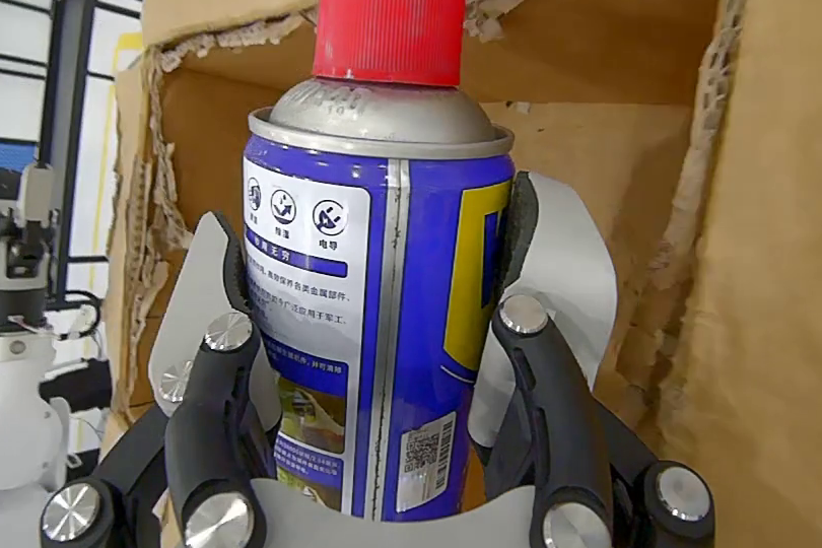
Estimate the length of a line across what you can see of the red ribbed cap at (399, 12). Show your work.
Physical span ≈ 3.0 cm
Opposite edges: (318, 6), (463, 18)
Span in the image = √((463 − 318)² + (18 − 6)²) = 145 px
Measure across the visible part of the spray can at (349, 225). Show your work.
Physical span ≈ 5.4 cm
Opposite edges: (244, 210), (499, 247)
Span in the image = √((499 − 244)² + (247 − 210)²) = 258 px
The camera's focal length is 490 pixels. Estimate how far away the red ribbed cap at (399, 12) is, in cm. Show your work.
Depth = focal length × physical span / span in the image = 490 × 3.0 / 145 = 10.1 cm
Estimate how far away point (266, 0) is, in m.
0.182
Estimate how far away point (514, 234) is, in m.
0.105
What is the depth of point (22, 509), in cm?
40.6
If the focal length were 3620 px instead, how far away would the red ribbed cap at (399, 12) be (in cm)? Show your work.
Depth = focal length × physical span / span in the image = 3620 × 3.0 / 145 = 74.9 cm
